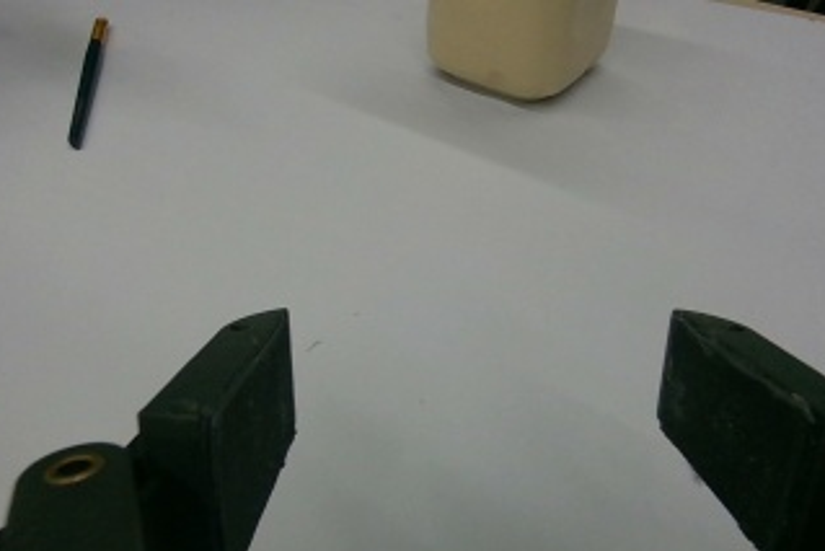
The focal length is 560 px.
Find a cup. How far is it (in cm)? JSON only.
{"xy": [521, 45], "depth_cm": 26.7}
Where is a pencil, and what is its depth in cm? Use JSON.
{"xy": [84, 84], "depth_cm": 29.9}
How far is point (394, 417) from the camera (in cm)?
17.0
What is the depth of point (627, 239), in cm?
22.4
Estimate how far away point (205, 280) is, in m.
0.207
